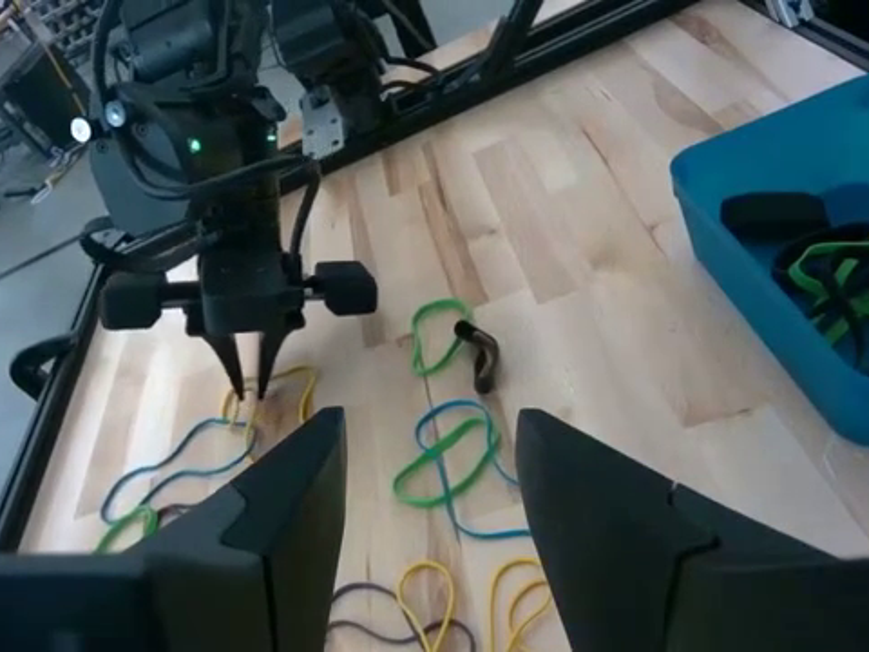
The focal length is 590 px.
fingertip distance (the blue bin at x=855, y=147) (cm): 38.6
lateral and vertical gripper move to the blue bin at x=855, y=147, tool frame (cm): 27.4 right; 4.0 up
